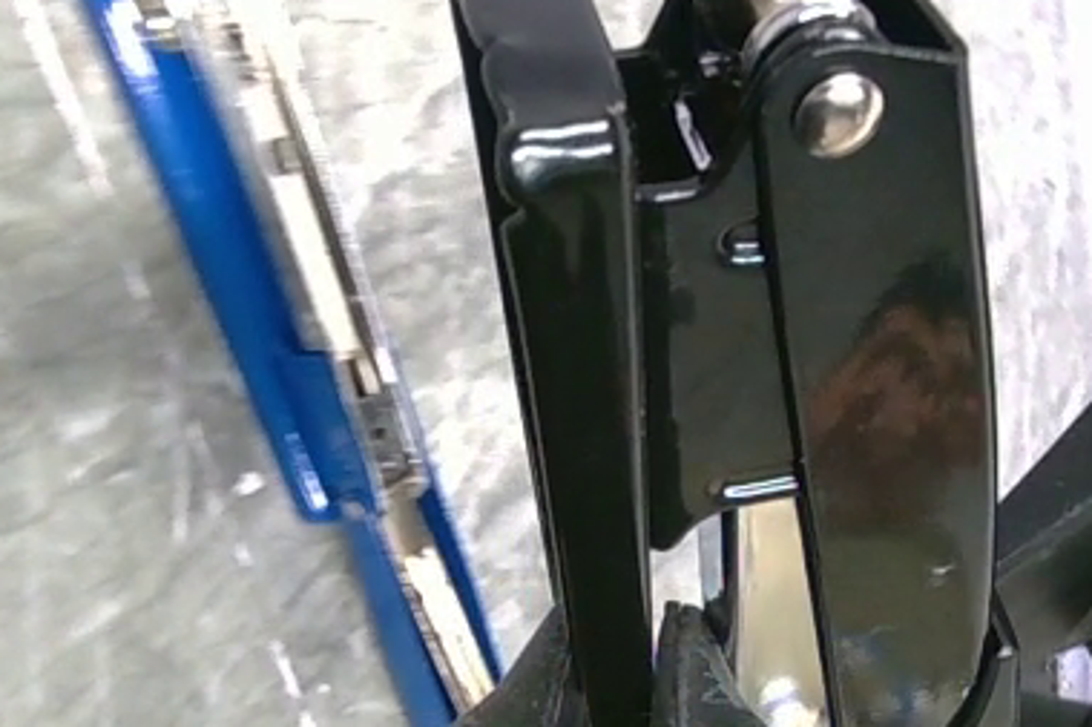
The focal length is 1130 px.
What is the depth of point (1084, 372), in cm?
73.5
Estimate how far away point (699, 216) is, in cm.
9.2
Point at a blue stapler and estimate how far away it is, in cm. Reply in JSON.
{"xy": [185, 4], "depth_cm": 25.1}
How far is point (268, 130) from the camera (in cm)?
25.9
